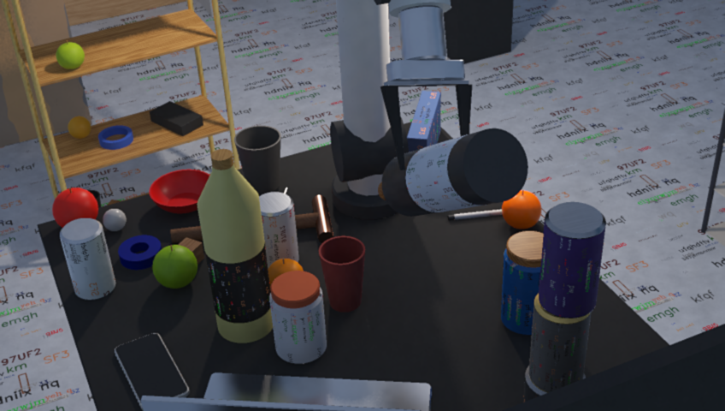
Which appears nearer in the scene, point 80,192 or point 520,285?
point 520,285

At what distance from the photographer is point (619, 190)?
3176mm

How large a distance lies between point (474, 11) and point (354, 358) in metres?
2.56

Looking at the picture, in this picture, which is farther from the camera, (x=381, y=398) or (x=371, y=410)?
(x=381, y=398)

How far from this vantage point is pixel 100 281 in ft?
5.22

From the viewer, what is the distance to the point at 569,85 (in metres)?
3.75

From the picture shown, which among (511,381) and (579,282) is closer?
(579,282)

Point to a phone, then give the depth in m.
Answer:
[150, 368], 1.465 m

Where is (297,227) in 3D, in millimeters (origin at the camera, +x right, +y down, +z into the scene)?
(-114, 38, 1731)

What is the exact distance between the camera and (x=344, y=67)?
1.63m

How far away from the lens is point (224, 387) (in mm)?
1422

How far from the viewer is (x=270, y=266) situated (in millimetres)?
1583

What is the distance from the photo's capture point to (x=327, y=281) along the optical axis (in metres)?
1.53

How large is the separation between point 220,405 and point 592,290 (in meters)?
0.44

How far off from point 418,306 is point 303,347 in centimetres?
21.6

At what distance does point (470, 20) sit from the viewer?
381.9cm

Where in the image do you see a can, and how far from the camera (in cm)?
[279,227], 159.1 cm

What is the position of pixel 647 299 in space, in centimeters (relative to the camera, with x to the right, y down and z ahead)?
(78.7, 25.8, 274.7)

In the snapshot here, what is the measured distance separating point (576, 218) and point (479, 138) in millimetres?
156
